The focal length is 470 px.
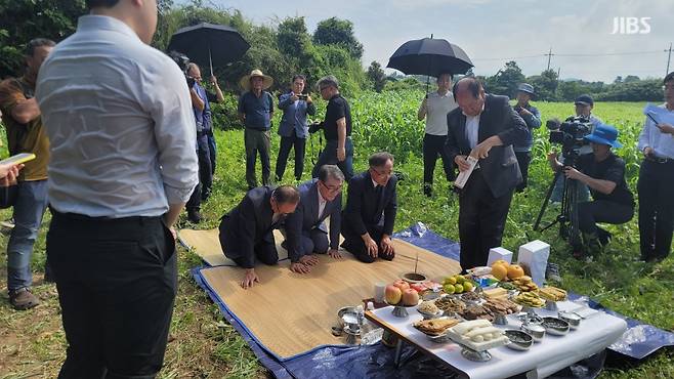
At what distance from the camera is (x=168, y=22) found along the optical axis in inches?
655

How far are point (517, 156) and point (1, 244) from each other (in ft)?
20.6

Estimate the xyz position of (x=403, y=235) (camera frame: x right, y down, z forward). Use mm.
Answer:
(757, 522, 5383)

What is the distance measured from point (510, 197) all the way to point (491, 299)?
146cm

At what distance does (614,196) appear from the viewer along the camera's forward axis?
4.70m

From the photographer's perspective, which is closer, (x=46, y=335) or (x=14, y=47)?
(x=46, y=335)

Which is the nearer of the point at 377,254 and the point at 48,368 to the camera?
the point at 48,368

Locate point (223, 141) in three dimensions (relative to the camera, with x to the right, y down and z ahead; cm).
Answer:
(-275, -116, 1141)

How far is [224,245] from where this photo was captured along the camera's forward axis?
4195 millimetres

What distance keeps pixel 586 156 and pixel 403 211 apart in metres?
2.24

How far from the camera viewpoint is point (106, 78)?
4.26ft

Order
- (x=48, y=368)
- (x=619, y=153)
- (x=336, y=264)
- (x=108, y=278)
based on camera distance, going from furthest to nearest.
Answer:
(x=619, y=153) → (x=336, y=264) → (x=48, y=368) → (x=108, y=278)

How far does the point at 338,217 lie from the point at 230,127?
1053 centimetres

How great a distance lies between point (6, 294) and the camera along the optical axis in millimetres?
3539

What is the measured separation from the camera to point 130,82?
130cm

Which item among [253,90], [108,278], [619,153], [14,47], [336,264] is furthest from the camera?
[14,47]

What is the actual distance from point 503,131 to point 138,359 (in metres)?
3.19

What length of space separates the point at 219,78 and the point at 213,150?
11216 millimetres

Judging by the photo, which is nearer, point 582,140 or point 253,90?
point 582,140

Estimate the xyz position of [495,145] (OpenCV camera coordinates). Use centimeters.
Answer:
(128, -35, 379)

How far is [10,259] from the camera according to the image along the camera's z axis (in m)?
3.28

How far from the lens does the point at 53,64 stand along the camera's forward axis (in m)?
1.35

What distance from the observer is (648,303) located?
3756mm
